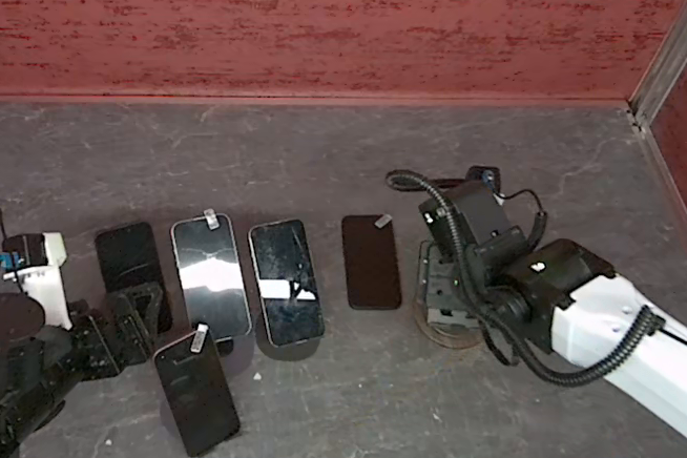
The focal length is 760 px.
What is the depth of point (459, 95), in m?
1.268
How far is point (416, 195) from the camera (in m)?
1.121
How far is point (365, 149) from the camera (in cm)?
117.5
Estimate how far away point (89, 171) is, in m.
1.148
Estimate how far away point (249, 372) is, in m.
0.939
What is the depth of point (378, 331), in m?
0.979
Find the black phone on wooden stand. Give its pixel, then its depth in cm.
(128, 261), 91.6 cm
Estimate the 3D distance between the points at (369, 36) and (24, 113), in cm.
55.9
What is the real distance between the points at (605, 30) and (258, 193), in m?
0.584
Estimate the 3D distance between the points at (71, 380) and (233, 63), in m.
0.665
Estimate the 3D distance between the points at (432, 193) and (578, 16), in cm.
63.9
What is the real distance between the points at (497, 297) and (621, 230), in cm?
58.1
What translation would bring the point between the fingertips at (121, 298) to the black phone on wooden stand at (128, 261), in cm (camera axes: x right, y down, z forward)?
-1.5, -2.3, 14.0
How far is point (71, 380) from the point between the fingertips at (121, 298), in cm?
12.9
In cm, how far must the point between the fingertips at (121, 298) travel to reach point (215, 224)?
17.2
